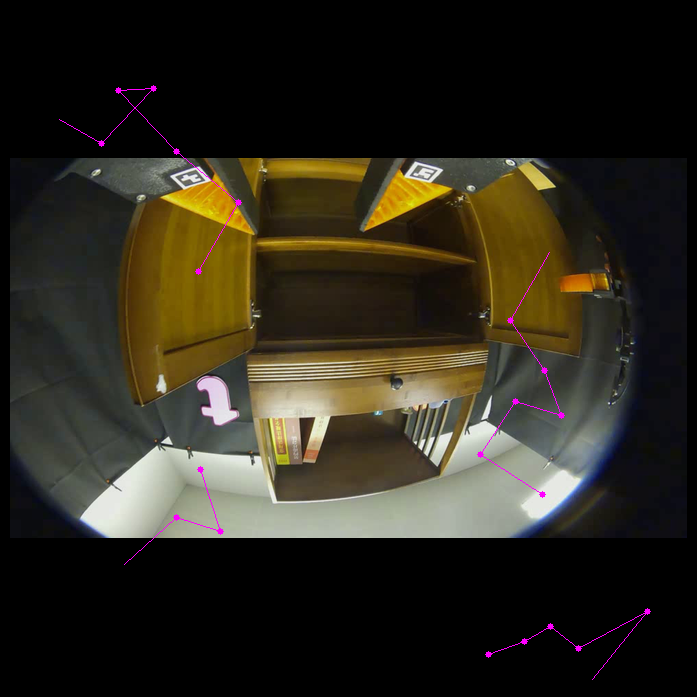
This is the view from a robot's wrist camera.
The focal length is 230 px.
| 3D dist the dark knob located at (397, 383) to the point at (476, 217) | 22.3 inches |
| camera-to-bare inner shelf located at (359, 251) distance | 19.1 inches |
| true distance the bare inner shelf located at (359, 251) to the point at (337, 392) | 14.7 inches |
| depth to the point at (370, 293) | 31.7 inches |
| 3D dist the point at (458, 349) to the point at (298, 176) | 27.8 inches |
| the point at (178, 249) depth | 5.4 inches |
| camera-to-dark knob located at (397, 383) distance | 17.7 inches |
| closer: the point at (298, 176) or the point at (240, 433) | the point at (298, 176) |
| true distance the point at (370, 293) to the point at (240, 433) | 40.1 inches |
